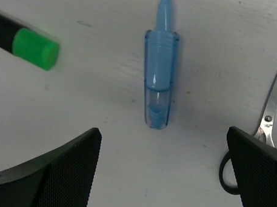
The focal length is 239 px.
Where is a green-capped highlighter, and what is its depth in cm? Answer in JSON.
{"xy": [22, 38], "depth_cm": 19.8}
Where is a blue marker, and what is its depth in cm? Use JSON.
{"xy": [161, 72], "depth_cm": 18.9}
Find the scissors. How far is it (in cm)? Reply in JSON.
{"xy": [265, 123], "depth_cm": 19.9}
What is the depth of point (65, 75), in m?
0.219
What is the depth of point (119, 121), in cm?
22.4
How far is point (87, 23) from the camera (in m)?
0.201
